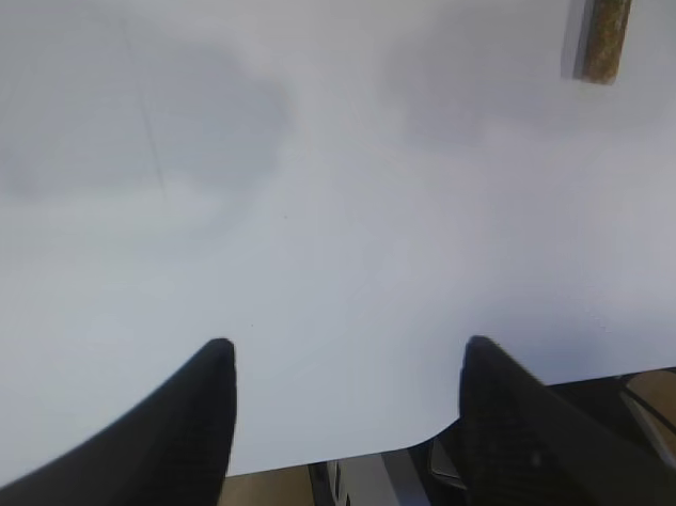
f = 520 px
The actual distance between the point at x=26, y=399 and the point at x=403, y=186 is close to 207 mm.
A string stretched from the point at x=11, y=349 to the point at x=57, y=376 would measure 24 mm.
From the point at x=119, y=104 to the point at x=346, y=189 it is 107 mm.
